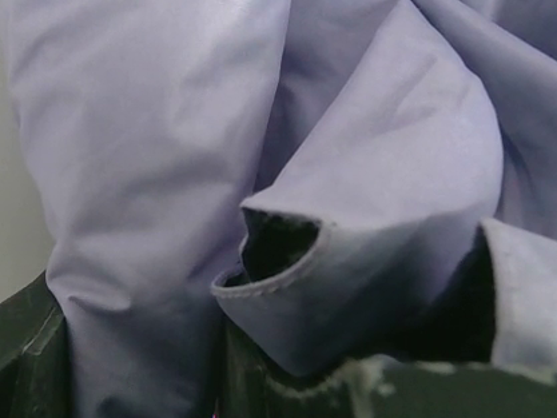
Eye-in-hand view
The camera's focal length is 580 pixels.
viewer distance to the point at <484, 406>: 4 centimeters.
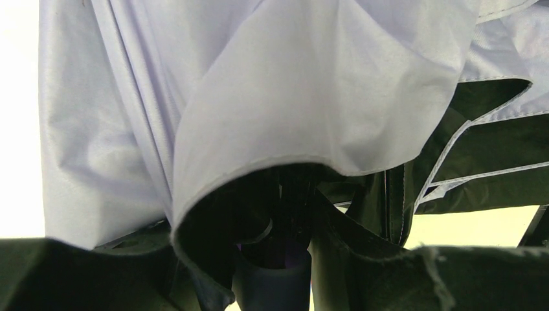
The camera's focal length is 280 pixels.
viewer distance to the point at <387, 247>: 7 centimeters.
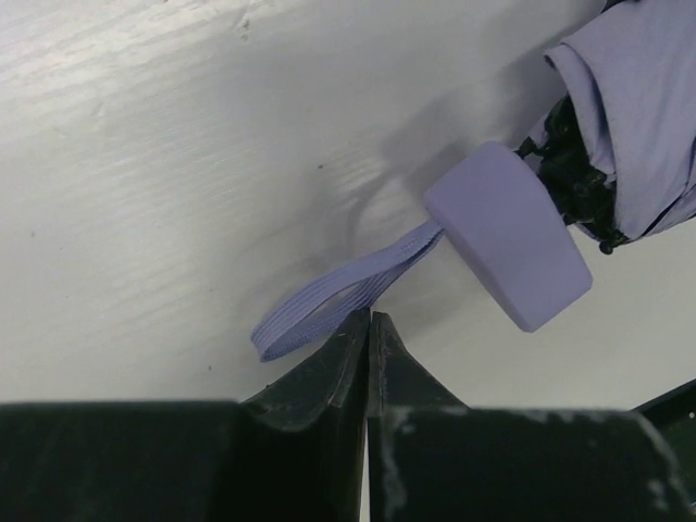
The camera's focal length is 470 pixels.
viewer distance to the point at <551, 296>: 12 centimeters.
